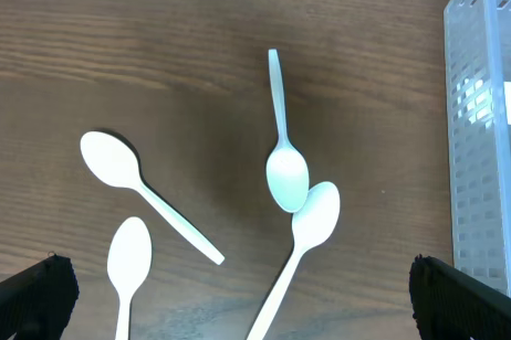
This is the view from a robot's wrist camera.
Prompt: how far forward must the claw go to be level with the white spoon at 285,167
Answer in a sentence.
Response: That'd be 21 centimeters.

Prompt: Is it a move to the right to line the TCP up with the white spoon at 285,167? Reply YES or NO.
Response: YES

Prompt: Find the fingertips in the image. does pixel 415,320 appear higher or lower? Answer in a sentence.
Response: Pixel 415,320 is lower in the image.

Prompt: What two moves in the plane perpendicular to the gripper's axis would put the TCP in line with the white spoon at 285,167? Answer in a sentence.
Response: It's 4 centimeters right and 8 centimeters down.

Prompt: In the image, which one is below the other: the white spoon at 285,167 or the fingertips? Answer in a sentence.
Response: The fingertips appear below the white spoon at 285,167 in the image.

